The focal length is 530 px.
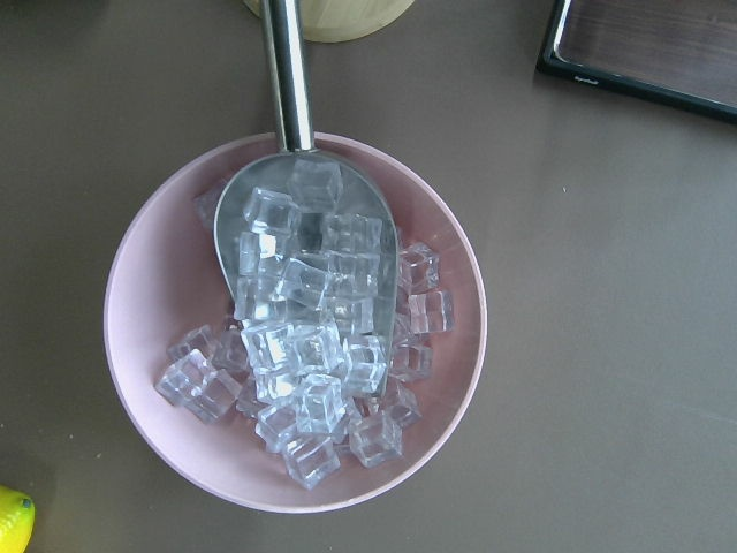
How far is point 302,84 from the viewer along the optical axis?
0.250 m

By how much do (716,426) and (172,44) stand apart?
0.462 meters

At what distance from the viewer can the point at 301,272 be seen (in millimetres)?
275

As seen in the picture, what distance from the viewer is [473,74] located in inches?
14.40

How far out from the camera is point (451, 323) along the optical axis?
31.5cm

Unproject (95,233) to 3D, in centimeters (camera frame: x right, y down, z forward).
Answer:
(-19.4, -2.9, 37.7)

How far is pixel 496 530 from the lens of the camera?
0.372 meters

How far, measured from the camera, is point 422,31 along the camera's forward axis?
36.6cm

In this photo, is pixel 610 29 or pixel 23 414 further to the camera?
pixel 23 414

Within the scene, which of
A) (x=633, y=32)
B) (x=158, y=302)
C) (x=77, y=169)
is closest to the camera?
(x=158, y=302)

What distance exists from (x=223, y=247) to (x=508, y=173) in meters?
0.200

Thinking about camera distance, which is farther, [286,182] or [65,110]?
[65,110]

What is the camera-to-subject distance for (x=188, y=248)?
0.323m

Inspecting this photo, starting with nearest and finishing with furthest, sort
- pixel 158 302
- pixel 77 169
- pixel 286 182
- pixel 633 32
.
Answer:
pixel 286 182
pixel 158 302
pixel 633 32
pixel 77 169

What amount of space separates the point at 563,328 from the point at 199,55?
31.6 centimetres

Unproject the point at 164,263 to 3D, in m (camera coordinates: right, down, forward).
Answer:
(-0.120, -0.007, 0.309)

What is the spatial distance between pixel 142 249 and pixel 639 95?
32.9 centimetres

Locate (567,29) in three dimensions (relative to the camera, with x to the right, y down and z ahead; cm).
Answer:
(13.1, -16.3, 35.4)

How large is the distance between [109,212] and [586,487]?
0.386 meters

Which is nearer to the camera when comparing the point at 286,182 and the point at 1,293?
the point at 286,182

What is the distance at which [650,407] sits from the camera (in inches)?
14.47

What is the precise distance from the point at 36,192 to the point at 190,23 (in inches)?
6.37

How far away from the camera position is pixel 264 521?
0.378 m
